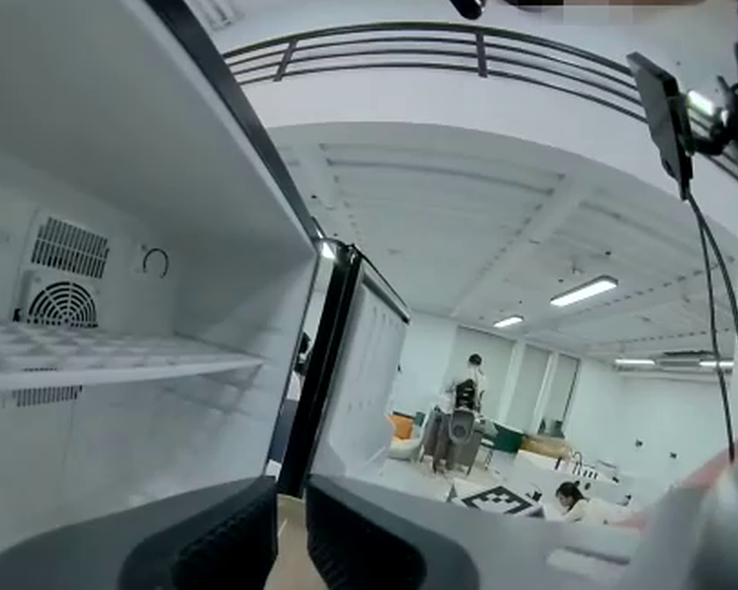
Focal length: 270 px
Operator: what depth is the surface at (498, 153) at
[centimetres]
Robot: 159.7 cm.
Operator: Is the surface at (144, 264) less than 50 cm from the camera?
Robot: Yes.
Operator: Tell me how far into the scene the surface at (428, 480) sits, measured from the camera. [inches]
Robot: 129.0 in.
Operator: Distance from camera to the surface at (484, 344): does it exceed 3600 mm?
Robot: Yes.
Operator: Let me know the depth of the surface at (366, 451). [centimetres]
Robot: 51.8 cm.
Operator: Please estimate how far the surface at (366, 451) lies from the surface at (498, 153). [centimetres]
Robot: 176.3 cm.
